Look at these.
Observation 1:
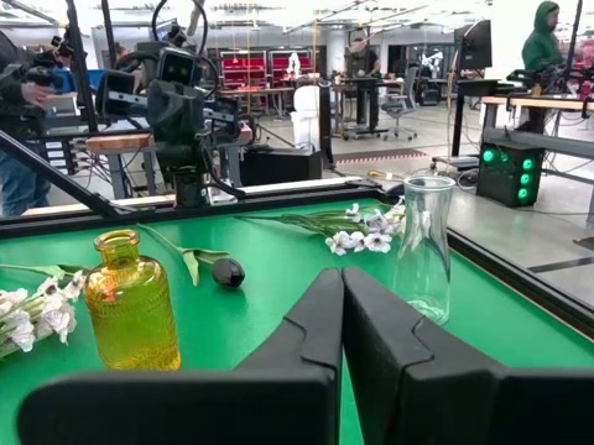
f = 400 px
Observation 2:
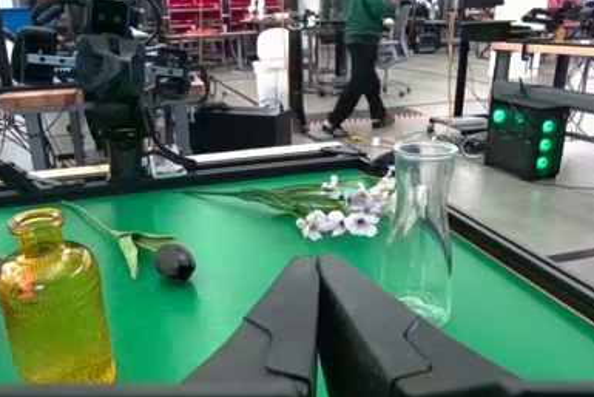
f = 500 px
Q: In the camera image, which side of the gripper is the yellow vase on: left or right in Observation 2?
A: left
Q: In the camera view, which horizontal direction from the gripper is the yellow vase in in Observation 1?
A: left
